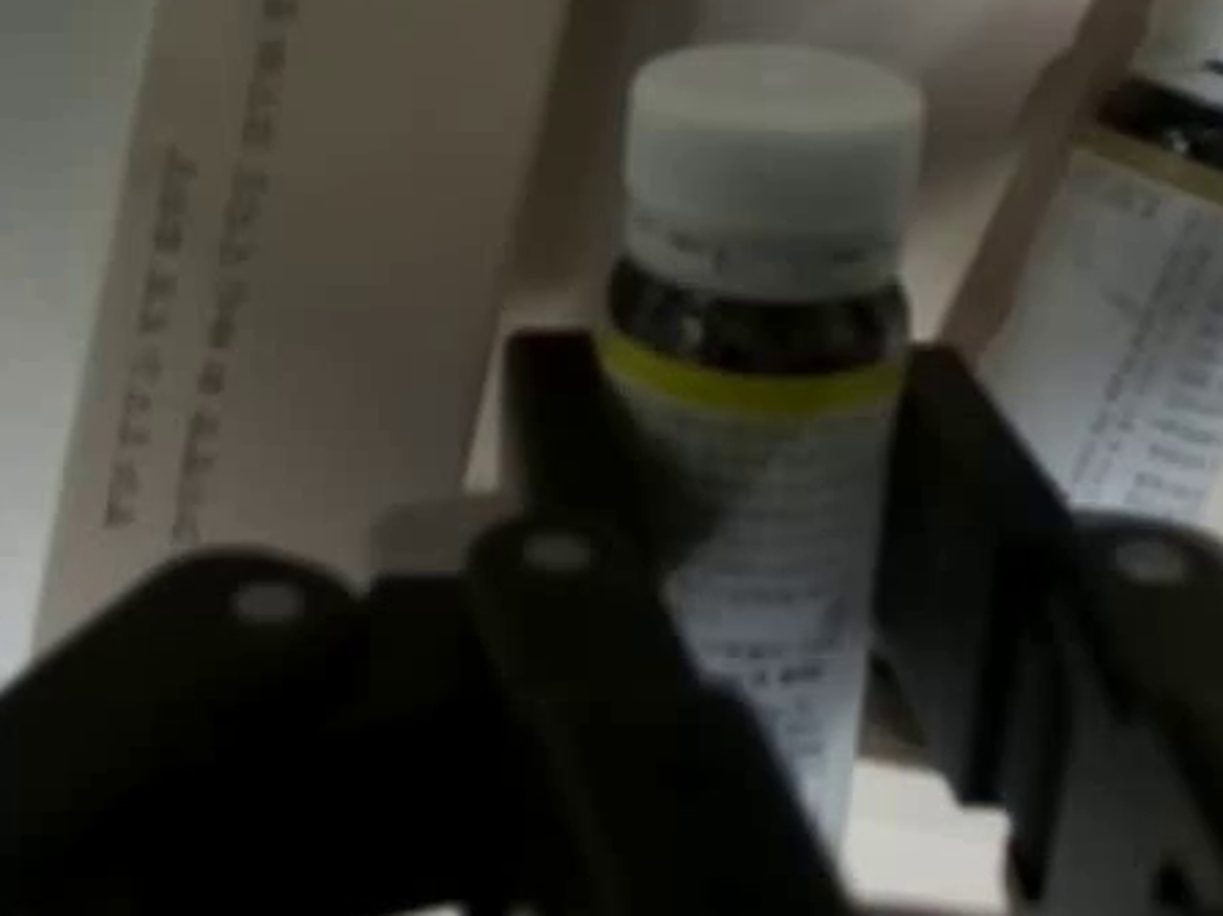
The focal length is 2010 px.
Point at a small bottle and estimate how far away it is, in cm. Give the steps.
Location: (755, 305)
Opposite edges: (632, 420), (885, 452)
Apparent size = sqrt((885 - 632)^2 + (452 - 420)^2) = 255 px
Physical size: about 2.0 cm
Distance from the camera = focal length * physical size / apparent size = 2010 * 2.0 / 255 = 15.8 cm
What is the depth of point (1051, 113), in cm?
19.9
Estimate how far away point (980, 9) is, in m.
0.20
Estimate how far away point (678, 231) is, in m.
0.15
